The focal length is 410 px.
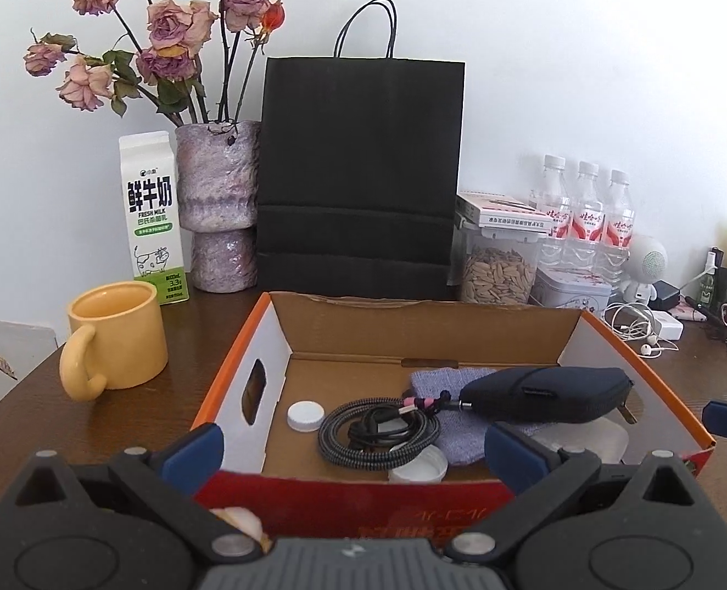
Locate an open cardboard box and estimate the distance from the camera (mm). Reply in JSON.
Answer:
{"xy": [278, 343], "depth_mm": 367}

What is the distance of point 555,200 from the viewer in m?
0.555

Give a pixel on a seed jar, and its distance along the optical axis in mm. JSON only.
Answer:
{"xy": [497, 266], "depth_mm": 514}

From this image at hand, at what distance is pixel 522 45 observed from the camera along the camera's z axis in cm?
50.8

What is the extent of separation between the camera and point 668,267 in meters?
0.608

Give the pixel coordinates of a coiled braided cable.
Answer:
(376, 433)

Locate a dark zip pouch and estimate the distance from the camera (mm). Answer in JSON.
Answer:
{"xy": [544, 395], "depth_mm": 245}

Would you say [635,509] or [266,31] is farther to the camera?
[266,31]

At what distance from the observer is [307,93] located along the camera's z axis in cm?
46.7

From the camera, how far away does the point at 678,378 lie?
1.286ft

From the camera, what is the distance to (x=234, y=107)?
54.6 centimetres

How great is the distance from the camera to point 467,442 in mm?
268

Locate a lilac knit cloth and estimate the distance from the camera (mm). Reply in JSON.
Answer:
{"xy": [453, 436], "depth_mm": 276}

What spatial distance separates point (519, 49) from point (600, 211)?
0.910 ft

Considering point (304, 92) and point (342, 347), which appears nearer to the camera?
point (342, 347)

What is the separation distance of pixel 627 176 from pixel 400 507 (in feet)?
2.007

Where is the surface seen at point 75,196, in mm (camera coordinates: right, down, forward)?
(-543, -198, 623)

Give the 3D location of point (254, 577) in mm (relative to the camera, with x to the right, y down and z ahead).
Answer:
(-16, 41, 48)

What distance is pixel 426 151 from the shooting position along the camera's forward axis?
47.5 centimetres

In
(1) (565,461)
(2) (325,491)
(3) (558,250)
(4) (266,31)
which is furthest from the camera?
(3) (558,250)

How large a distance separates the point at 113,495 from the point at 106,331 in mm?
284

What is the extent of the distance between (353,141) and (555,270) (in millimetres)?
334

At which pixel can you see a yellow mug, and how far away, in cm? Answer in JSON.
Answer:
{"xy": [116, 337], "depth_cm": 31.2}
